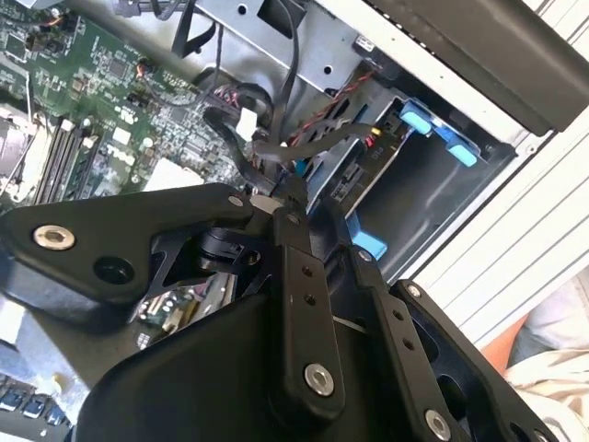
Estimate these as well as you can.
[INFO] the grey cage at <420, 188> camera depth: 25.5 cm.
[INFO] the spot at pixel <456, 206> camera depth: 21.1 cm.
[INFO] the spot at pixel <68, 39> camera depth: 28.9 cm.
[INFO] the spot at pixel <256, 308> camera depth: 8.3 cm.
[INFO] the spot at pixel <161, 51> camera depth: 30.3 cm.
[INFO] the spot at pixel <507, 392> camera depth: 8.8 cm.
